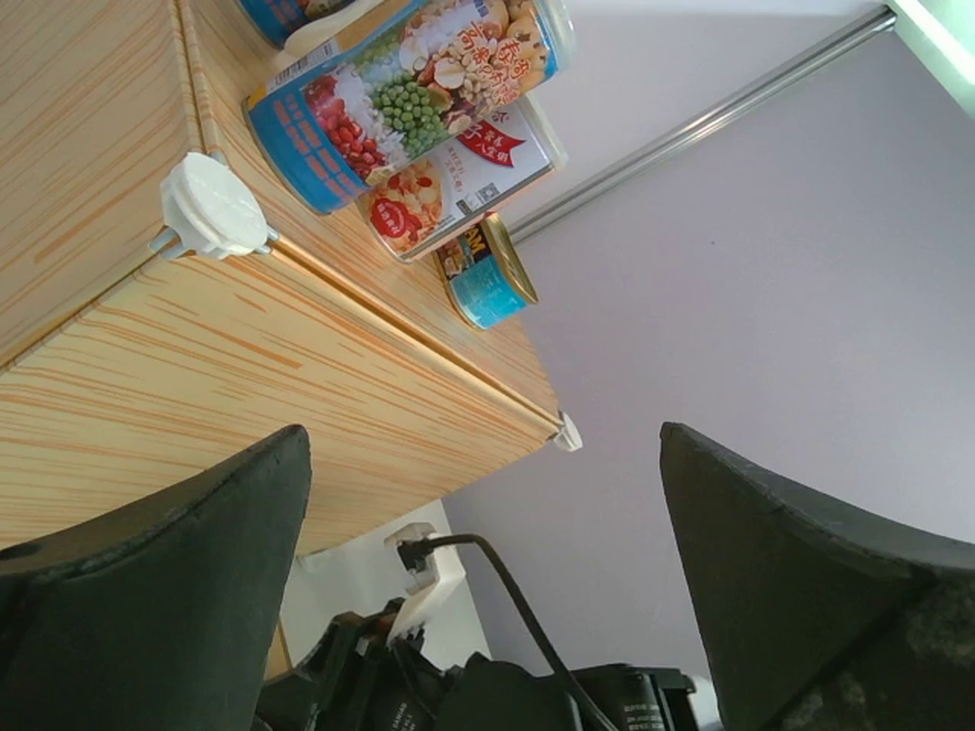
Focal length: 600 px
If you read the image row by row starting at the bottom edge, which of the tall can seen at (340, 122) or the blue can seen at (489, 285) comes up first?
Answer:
the blue can
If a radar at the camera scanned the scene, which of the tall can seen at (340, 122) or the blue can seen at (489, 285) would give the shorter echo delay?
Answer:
the tall can
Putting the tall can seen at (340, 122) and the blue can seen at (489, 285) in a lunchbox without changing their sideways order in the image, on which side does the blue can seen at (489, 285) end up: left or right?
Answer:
right
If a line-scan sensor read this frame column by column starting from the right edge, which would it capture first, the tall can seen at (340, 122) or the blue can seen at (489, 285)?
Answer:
the blue can
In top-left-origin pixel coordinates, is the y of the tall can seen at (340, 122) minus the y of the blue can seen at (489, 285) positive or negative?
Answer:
negative
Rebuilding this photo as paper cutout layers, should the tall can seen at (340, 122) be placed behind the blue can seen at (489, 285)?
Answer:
no
